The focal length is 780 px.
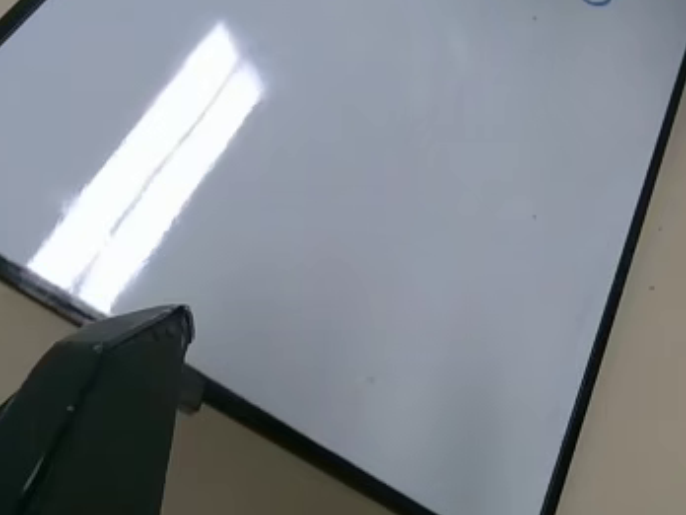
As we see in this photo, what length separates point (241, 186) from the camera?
0.214m

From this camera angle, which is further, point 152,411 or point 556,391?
point 556,391

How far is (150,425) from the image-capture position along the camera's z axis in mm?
88

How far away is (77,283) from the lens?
7.41 inches

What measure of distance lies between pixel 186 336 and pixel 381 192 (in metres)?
0.131

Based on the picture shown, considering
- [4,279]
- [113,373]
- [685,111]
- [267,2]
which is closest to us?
[113,373]

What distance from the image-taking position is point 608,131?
0.281 meters

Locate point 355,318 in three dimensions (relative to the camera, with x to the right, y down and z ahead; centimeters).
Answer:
(0.4, 1.7, 21.7)

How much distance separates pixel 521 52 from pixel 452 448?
5.77 inches

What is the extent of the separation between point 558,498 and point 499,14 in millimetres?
169

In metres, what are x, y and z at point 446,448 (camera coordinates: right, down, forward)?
(0.029, 0.054, 0.215)

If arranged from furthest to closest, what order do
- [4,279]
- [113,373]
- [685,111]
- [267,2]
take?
[685,111], [267,2], [4,279], [113,373]

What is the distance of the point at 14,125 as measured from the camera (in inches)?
7.66

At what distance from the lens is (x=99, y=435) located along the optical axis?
7.2 cm

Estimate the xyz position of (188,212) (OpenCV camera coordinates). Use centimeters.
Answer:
(-4.0, -1.2, 20.5)

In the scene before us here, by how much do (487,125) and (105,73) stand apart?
0.123m

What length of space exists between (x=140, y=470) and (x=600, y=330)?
197 millimetres

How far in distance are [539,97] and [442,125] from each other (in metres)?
0.046

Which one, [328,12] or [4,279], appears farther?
[328,12]

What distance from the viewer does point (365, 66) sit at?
0.807 ft

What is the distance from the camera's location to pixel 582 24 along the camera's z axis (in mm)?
295

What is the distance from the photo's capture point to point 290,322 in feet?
0.681

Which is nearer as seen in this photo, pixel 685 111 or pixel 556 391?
pixel 556 391
